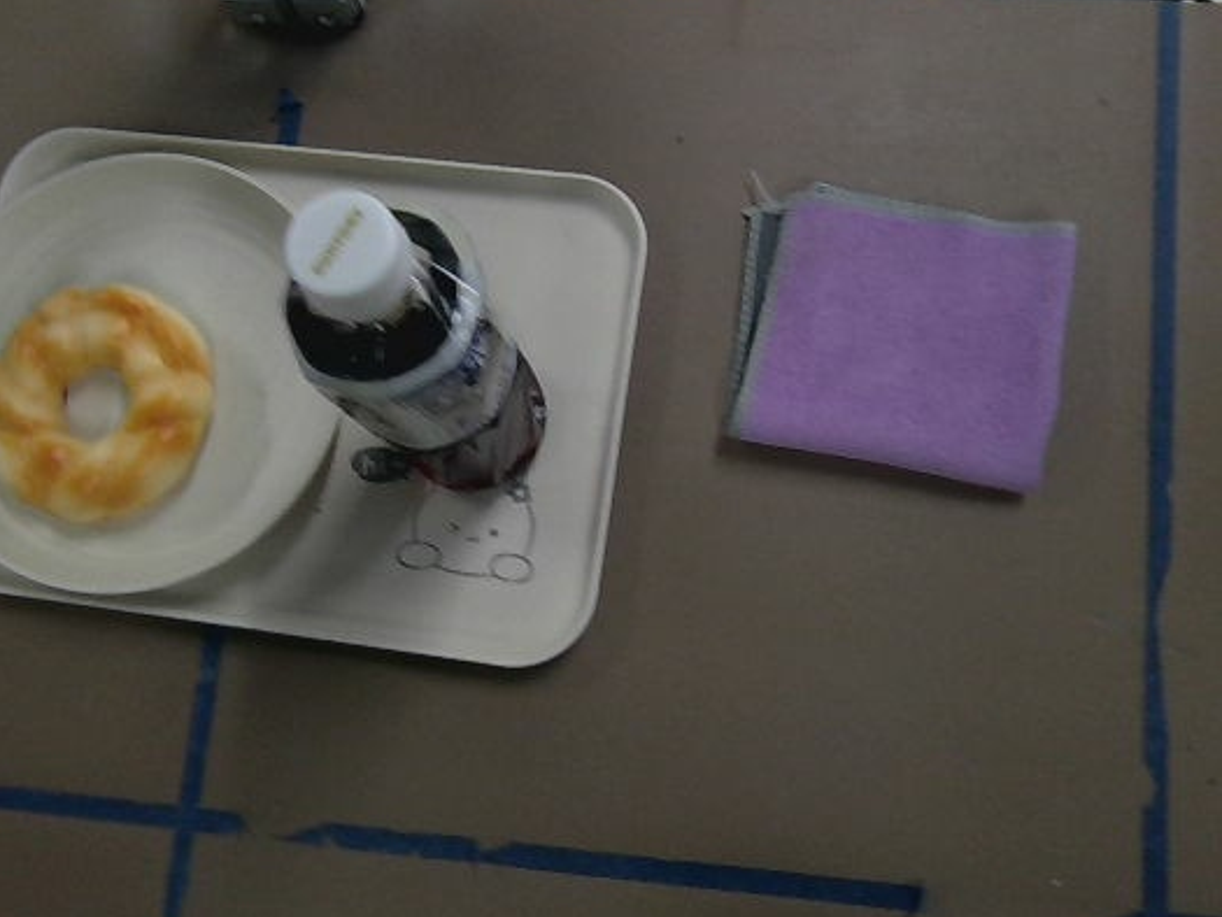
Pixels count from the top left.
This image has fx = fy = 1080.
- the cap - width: 3.3 cm
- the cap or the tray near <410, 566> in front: the cap
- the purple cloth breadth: 12.5 cm
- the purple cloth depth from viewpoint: 45.4 cm
